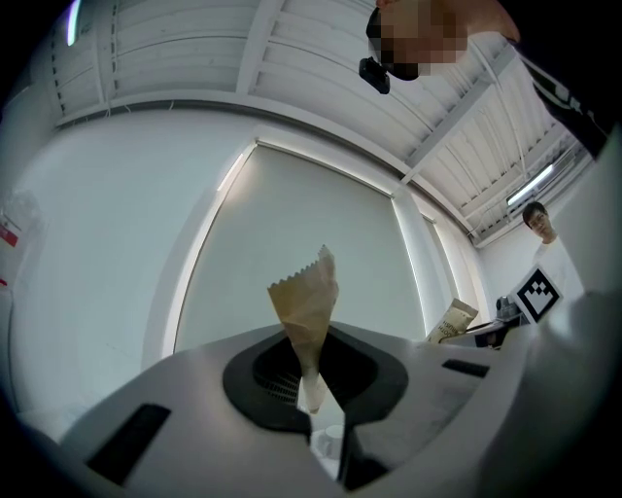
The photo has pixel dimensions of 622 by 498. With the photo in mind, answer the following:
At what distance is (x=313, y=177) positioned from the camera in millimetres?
1196

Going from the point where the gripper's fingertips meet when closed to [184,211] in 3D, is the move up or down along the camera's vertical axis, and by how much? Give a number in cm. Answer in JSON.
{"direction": "up", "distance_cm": 20.0}

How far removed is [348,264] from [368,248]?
0.893 ft

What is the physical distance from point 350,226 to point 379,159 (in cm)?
121.8

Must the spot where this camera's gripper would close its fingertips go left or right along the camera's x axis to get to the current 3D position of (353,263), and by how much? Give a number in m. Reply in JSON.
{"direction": "right", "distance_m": 0.257}

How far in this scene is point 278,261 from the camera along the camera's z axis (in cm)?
71.9

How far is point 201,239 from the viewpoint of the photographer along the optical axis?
57.7cm

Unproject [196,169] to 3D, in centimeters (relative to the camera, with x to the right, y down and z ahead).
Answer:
(-58.2, -39.8, 57.2)

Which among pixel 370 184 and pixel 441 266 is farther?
pixel 370 184

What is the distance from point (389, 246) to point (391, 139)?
130.6 centimetres

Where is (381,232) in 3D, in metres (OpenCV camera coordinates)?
(0.616, -0.141, 1.238)

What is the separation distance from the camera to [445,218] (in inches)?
76.73

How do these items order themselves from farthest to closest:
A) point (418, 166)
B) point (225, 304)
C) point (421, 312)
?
point (418, 166), point (421, 312), point (225, 304)

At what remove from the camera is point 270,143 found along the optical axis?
1151 millimetres

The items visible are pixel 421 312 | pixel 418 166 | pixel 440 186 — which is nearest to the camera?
pixel 421 312

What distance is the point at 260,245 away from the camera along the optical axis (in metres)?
0.716

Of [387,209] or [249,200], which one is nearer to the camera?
[249,200]

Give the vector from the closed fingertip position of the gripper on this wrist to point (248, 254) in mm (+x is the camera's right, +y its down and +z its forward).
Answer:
(-314, -27, 556)

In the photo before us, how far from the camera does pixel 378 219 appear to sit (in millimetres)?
1328

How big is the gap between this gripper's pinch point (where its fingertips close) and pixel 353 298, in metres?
0.768

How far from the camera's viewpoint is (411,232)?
53.29 inches

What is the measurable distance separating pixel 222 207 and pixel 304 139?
0.986 m

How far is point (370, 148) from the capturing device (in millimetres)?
1315

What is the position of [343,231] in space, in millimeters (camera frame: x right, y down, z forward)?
(222, -127, 1030)

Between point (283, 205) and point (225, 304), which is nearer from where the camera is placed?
point (225, 304)

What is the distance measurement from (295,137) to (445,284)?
1870 mm

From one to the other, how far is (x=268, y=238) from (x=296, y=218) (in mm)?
242
